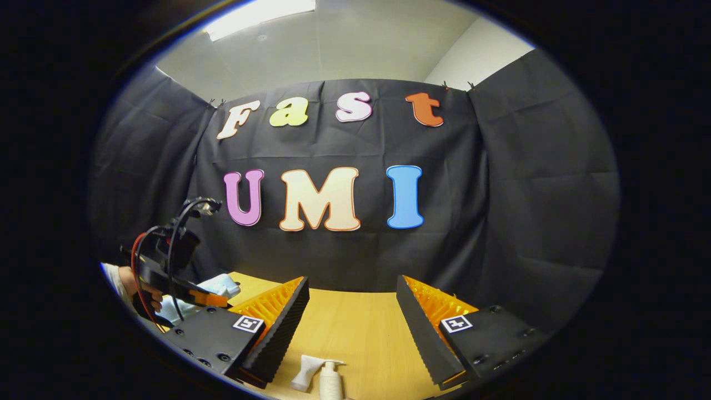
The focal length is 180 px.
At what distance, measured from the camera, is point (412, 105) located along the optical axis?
88.1 cm

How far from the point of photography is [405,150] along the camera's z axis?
853mm

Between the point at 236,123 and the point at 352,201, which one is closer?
the point at 352,201

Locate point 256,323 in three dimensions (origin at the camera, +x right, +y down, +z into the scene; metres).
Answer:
(-0.052, 0.071, 0.062)

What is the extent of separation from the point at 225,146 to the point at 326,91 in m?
0.80

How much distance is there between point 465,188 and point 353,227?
2.014ft

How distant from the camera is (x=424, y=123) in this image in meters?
0.86

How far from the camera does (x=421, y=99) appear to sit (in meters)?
0.88

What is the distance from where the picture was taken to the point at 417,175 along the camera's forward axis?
2.721 ft

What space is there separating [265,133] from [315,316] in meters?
1.12

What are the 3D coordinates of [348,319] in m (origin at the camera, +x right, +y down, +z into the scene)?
(-0.029, 0.492, 0.544)

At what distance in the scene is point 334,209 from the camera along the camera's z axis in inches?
32.79

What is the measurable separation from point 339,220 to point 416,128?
0.70 meters

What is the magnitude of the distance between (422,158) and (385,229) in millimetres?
446

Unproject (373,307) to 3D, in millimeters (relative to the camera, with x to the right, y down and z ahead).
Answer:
(75, 491, 632)

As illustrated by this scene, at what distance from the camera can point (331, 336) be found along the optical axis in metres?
0.43

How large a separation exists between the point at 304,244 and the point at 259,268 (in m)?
0.34

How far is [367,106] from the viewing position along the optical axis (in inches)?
35.97

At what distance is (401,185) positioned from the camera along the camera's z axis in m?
0.83

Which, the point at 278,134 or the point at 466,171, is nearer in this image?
the point at 466,171
